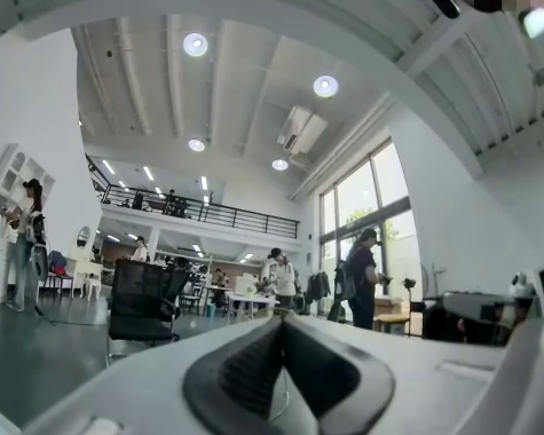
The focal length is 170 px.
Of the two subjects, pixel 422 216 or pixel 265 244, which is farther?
pixel 265 244

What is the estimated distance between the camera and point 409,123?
272.5 centimetres

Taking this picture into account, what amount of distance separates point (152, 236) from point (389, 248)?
6273 millimetres

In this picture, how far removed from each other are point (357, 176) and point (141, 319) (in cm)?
532.8

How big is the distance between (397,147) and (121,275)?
4.716 m

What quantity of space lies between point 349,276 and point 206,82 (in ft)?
18.434

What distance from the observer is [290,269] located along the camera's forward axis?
2.647 meters

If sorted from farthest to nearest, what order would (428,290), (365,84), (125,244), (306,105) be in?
(125,244) → (306,105) → (365,84) → (428,290)

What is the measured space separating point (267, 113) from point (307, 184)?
2.666 metres

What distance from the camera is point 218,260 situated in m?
7.325

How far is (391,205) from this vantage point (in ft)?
10.696

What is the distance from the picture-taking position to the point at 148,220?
476.2cm

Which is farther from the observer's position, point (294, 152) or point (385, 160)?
point (294, 152)

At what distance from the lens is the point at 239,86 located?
13.622ft

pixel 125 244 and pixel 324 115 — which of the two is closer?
pixel 324 115

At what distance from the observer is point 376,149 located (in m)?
3.896

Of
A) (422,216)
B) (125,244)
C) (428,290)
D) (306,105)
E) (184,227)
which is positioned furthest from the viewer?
(125,244)

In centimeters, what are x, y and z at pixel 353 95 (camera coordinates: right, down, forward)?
(209.3, -323.8, 381.8)

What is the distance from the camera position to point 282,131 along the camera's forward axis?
4706 mm

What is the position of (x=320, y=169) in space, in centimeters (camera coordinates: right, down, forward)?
(149.8, -150.6, 525.8)

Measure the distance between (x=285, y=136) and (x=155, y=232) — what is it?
4752mm

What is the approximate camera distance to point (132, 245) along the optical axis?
20.366 ft

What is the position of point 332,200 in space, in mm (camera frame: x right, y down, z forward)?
(2033, -576, 5628)
